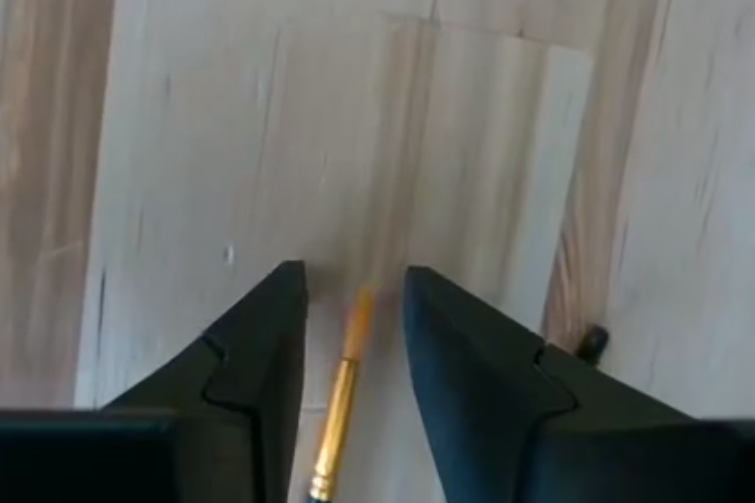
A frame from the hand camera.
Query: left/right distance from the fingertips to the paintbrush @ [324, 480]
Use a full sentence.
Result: The horizontal offset in the image from the tool tip to the paintbrush @ [324, 480] is 0.6 cm left.
